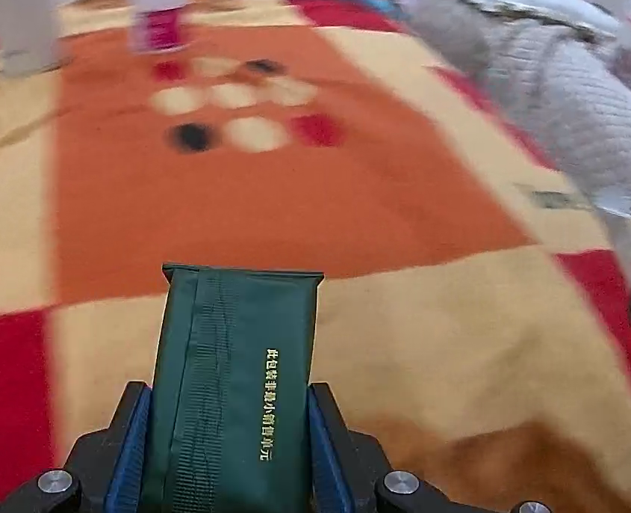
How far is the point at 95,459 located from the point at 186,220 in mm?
155

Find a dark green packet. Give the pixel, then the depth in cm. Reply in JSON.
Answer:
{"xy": [233, 395], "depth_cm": 11.0}

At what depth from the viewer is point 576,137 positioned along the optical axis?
91.3cm

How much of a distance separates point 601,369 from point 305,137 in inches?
8.57

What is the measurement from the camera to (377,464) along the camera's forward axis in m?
0.087

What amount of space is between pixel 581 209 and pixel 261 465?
0.306 meters

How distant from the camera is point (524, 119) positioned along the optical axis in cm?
107.0

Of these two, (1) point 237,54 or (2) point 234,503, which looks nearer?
(2) point 234,503

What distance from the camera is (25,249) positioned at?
7.47 inches

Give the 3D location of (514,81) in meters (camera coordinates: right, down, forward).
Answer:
(0.540, -0.458, 1.077)

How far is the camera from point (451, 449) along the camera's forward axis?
0.522ft

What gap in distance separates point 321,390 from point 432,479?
2.83 inches

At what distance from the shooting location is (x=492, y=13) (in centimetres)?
120.4

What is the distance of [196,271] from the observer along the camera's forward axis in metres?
0.136

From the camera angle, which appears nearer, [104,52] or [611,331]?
[611,331]

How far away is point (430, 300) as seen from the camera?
0.208m

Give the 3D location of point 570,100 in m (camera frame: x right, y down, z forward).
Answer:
(0.621, -0.368, 0.931)

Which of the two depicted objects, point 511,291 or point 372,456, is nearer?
point 372,456
